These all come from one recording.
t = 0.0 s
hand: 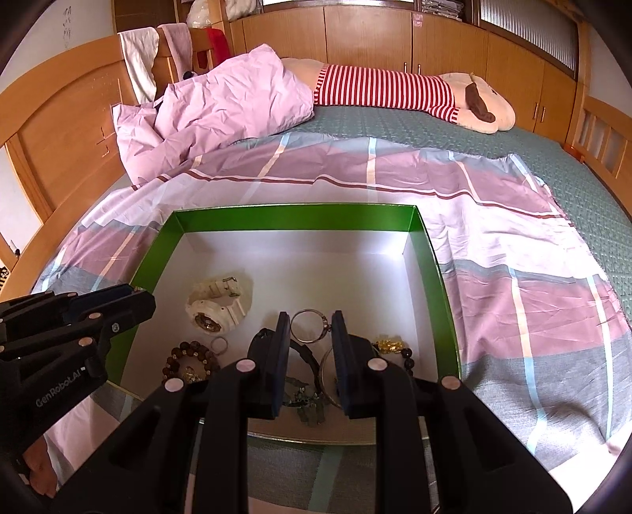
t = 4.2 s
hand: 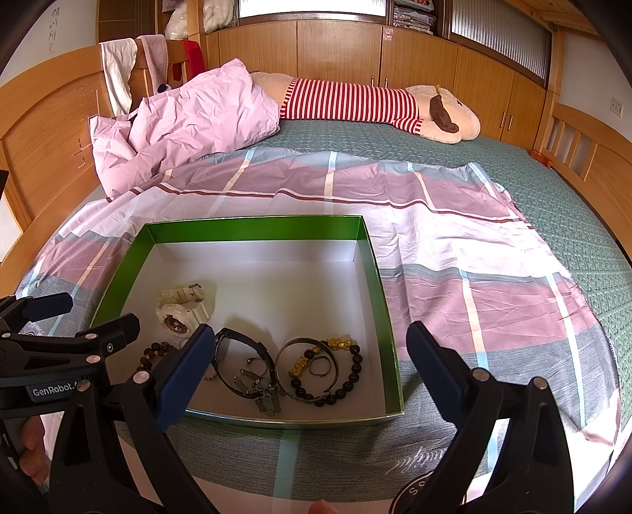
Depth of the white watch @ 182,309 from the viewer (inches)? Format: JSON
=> {"value_in": 8.6}
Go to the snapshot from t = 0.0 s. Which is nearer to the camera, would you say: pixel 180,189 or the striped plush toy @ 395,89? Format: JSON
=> {"value": "pixel 180,189"}
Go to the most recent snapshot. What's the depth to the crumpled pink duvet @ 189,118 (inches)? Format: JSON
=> {"value_in": 19.7}
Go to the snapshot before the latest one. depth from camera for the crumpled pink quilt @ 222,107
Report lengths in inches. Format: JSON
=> {"value_in": 19.4}
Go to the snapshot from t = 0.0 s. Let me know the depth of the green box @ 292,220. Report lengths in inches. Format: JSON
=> {"value_in": 10.0}
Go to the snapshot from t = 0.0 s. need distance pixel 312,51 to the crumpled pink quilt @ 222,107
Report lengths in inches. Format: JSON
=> {"value_in": 26.5}
